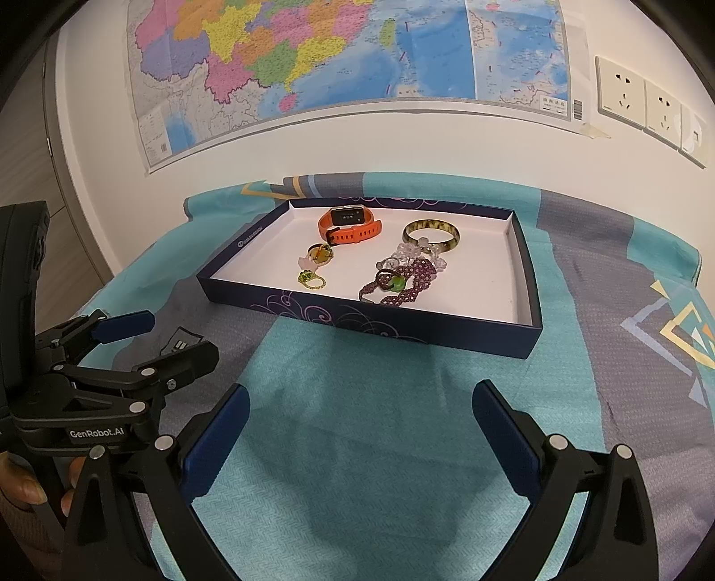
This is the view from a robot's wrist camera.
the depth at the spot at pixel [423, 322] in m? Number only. 0.171
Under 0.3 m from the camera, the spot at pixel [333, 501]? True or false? true
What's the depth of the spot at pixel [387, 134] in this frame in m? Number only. 0.327
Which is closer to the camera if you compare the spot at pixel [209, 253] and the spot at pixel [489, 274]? spot at pixel [489, 274]
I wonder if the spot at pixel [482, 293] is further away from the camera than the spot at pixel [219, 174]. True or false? false
